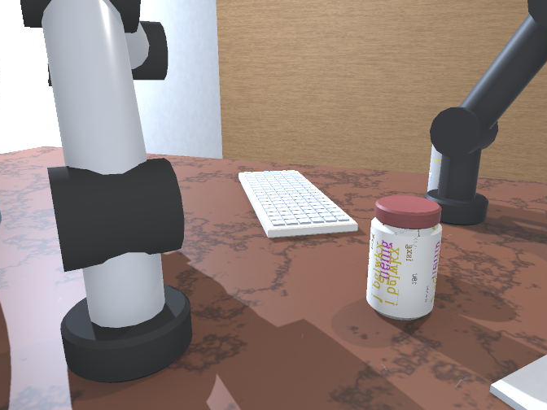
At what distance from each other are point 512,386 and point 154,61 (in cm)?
50.4

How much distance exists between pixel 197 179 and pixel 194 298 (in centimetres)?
51.8

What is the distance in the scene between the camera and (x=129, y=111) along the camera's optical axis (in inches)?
12.23

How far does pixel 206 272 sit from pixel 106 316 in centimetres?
17.4

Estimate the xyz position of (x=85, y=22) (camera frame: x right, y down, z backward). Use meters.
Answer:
(-0.132, -0.128, -0.302)

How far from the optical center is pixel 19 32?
7.900 feet

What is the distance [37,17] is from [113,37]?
54mm

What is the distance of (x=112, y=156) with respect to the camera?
29.6cm

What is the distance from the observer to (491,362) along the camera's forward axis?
32.0 cm

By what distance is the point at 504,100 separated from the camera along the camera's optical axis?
559 millimetres

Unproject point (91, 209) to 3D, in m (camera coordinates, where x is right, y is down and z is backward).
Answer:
(-0.116, 0.003, -0.276)

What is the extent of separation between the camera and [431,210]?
35.3cm

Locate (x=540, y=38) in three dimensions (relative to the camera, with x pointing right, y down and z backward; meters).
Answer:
(0.331, -0.206, -0.508)

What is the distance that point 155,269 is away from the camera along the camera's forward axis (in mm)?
323

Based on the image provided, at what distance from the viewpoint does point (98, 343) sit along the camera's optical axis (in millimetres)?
298

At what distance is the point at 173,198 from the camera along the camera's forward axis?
0.300 m
